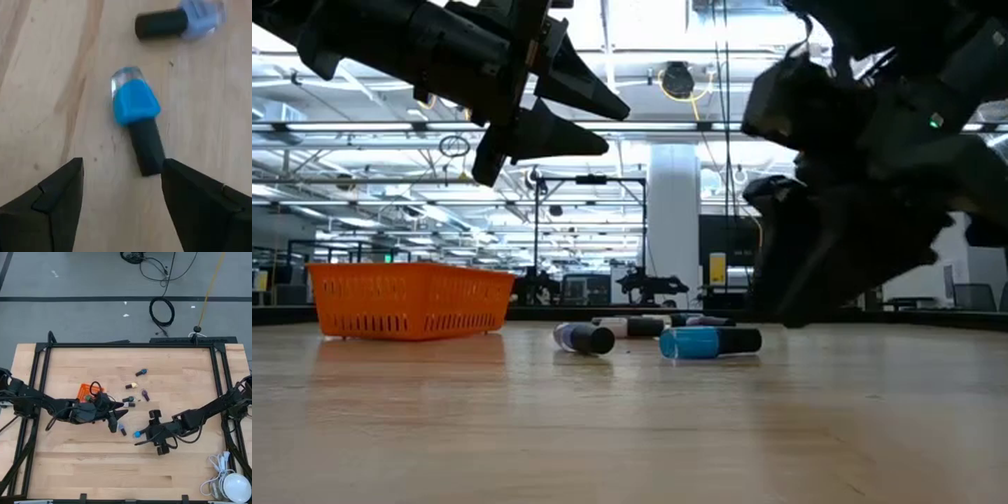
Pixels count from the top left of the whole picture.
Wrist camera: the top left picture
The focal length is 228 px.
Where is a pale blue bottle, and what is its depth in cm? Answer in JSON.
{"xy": [181, 20], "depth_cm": 14.6}
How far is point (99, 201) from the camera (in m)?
0.121
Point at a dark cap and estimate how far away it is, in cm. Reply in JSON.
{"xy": [146, 151], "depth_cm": 12.3}
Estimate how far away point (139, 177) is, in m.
0.128
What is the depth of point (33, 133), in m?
0.127
